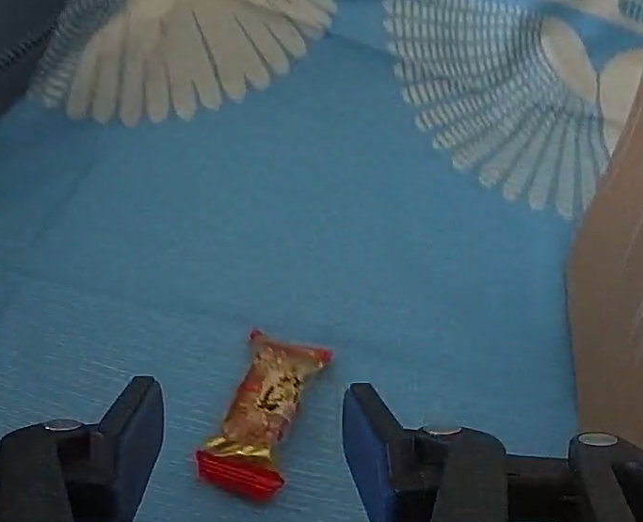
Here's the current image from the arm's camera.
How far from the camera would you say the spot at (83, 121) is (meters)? Somewhere near 0.343 m.
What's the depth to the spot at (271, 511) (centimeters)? Looks like 20.6 cm.
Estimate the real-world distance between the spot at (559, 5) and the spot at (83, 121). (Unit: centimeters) roughly 28.8 cm
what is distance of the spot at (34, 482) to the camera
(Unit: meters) Close to 0.078 m.
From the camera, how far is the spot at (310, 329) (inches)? It's 10.5 in away.
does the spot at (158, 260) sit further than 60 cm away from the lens no
